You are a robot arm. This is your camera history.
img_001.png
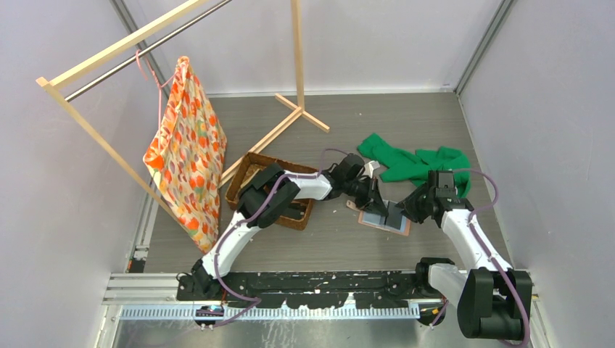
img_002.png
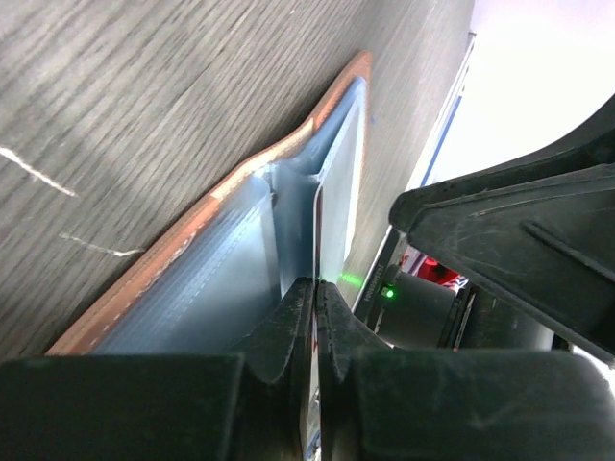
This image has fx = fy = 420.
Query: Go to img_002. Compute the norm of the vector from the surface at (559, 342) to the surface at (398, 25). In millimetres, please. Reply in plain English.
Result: That's roughly 252 millimeters.
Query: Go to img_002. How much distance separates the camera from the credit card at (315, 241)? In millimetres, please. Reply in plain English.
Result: Looks like 135 millimeters.
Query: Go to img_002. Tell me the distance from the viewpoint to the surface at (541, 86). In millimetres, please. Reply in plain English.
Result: Its depth is about 444 millimeters.
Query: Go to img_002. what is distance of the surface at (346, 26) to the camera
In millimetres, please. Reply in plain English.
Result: Somewhere near 137 millimeters.
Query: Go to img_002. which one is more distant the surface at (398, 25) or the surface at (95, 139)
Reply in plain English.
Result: Probably the surface at (398, 25).
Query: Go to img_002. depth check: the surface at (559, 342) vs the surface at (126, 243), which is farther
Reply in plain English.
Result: Looks like the surface at (559, 342).
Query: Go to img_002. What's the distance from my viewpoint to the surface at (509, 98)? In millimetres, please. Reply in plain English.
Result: Estimated at 474 millimeters.
